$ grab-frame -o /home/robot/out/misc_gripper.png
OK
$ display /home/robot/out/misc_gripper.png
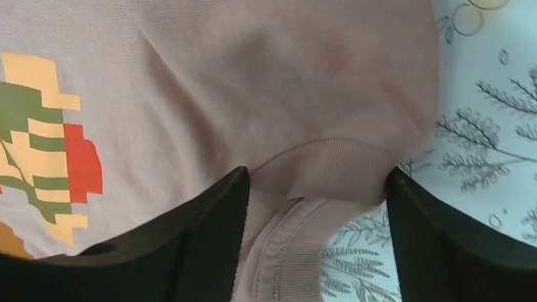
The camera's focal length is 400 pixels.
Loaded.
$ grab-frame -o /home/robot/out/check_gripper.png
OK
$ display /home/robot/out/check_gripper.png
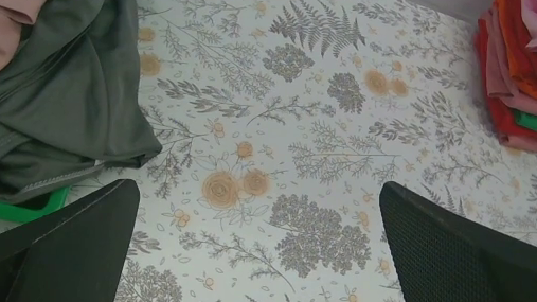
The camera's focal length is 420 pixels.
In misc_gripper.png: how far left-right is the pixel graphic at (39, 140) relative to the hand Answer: My estimate is 114 mm left.
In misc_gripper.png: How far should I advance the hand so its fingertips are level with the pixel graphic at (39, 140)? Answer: Approximately 18 mm.
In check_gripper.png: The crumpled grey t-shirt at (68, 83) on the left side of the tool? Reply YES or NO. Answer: YES
